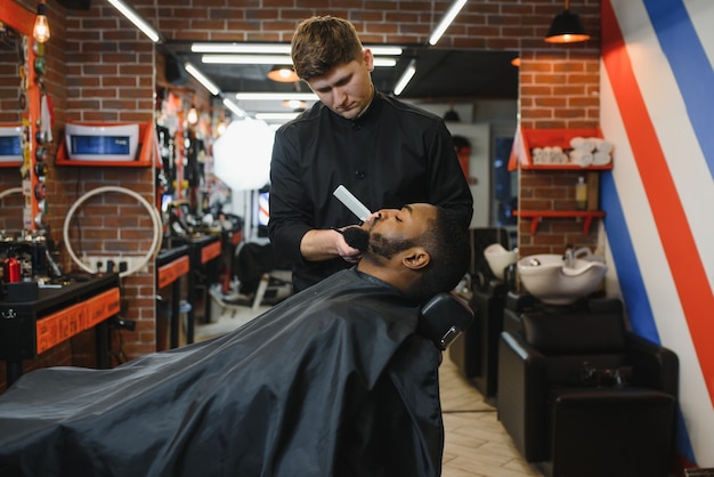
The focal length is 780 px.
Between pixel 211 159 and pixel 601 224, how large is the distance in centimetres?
527

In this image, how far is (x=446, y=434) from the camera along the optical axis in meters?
3.85

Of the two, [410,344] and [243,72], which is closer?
[410,344]

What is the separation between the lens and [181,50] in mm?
4523

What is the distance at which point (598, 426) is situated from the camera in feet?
9.82

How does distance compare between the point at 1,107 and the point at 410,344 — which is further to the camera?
the point at 1,107

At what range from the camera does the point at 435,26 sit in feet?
13.0

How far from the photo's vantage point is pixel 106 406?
4.49ft

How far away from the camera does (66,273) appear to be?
3.81 m

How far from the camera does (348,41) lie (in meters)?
1.73

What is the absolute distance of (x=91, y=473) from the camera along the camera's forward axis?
132 centimetres

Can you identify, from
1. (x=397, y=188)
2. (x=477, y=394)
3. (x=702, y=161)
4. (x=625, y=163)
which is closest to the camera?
(x=397, y=188)

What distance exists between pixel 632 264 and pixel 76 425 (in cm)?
305

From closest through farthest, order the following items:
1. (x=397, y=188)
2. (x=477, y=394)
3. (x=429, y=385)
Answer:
(x=429, y=385), (x=397, y=188), (x=477, y=394)

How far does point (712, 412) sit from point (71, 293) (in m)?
2.54

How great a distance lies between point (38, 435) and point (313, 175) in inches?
35.6

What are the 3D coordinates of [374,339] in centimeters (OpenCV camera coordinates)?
(3, 18, 137)

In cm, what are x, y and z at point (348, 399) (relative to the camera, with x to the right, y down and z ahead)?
(-1, 27, 131)

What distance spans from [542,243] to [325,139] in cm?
269

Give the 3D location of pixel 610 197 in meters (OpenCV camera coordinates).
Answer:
(1.34, -0.21, 4.11)

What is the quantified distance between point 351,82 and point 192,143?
18.7ft

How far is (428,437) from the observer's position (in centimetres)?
131

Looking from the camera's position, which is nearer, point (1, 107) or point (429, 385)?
point (429, 385)
